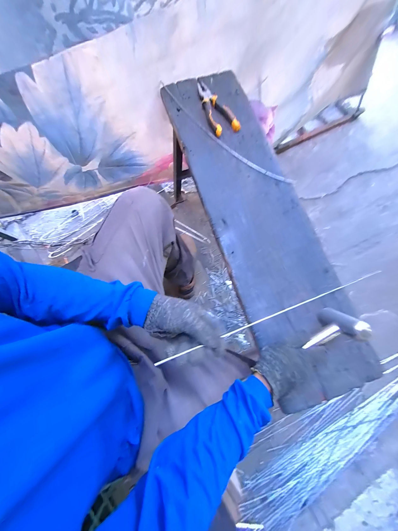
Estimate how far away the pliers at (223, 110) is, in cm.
57.4
